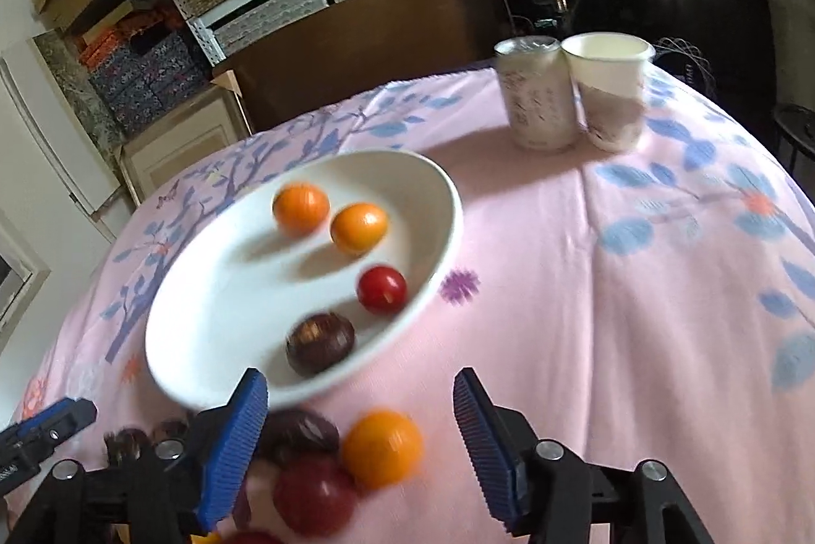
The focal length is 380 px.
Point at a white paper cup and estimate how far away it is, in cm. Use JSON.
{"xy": [610, 86], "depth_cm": 20.4}
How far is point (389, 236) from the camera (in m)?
0.277
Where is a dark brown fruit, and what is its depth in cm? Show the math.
Pixel: (320, 343)
Edges: (288, 361), (351, 324)
Size in the image = √((351 - 288)² + (361 - 324)²) = 73 px
True size ≈ 4.0 cm
Depth = focal length · true size / size in the image = 380 · 4.0 / 73 = 20.8 cm
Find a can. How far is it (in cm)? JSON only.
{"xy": [539, 96], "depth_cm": 24.8}
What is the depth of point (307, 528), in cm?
13.6
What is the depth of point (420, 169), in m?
0.279
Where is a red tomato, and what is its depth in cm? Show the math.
Pixel: (381, 289)
Edges: (357, 290), (407, 290)
Size in the image = 407 - 357 = 50 px
True size ≈ 2.8 cm
Depth = focal length · true size / size in the image = 380 · 2.8 / 50 = 21.3 cm
